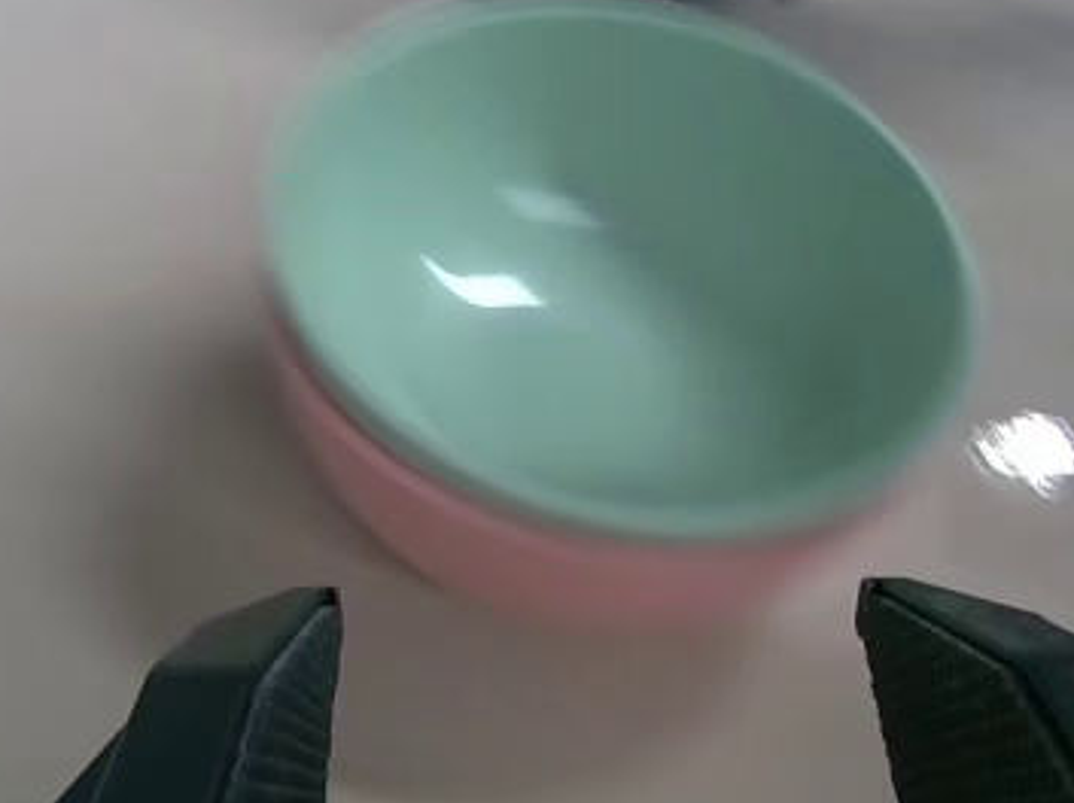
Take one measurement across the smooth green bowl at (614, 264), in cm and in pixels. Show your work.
Physical size ≈ 13.2 cm
Opposite edges: (272, 179), (972, 354)
Size in the image = √((972 − 272)² + (354 − 179)²) = 722 px
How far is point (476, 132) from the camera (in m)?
0.269
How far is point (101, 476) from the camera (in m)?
0.251
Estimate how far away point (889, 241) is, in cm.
24.5
